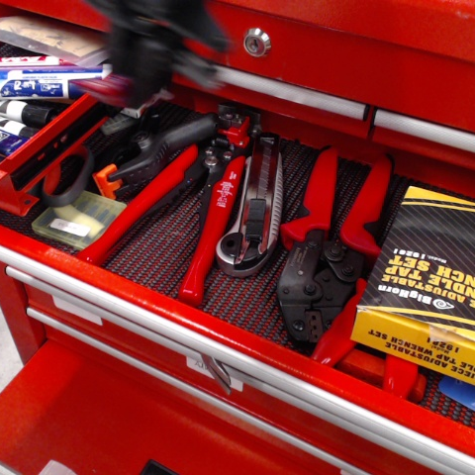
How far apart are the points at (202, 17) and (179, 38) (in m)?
0.016
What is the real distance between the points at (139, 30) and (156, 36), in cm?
1.7
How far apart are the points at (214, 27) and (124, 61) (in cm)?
6.5
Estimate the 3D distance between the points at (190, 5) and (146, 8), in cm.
2.4
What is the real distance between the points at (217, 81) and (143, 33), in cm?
4.9
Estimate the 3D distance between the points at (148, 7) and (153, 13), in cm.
0.4
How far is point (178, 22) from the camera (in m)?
0.301
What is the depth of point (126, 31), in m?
0.323
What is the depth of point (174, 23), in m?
0.301
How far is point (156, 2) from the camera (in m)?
0.298
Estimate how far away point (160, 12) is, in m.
0.302
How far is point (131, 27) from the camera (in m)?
0.328
